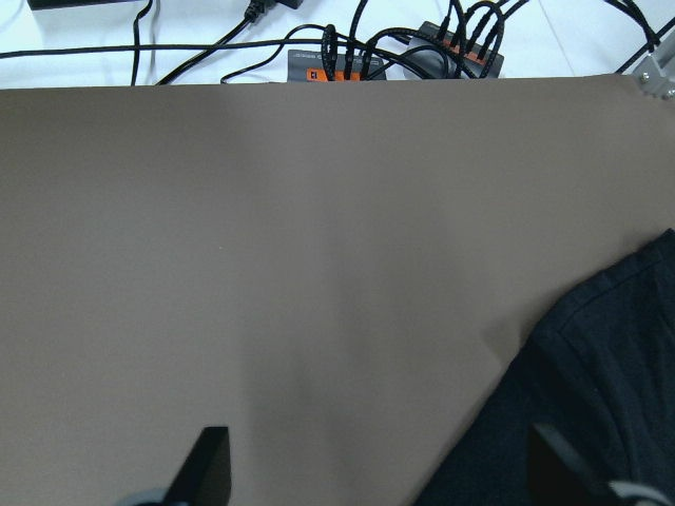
Question: From where this photo was taken, how far away is pixel (84, 139) (centimeters)?
Answer: 33.3 centimetres.

Question: How much farther than pixel (206, 471) is pixel (616, 373) from the camera (centimeters)?
Answer: 20.4 centimetres.

Question: whats closer to the camera pixel (176, 60) or pixel (346, 318)
Answer: Pixel (346, 318).

Question: Please estimate how far pixel (206, 471) lies from pixel (176, 60). (Unit: centimeters)
Answer: 40.8 centimetres.

Question: How far off is pixel (435, 245) from whoever took this picture (centimeters)?
Answer: 35.0 centimetres.

Question: Could you estimate how far pixel (649, 207) is from the camera (centimeters)?
Answer: 40.8 centimetres.

Question: Distance, pixel (84, 139) to pixel (346, 318) (centimeters)?
Answer: 21.4 centimetres.

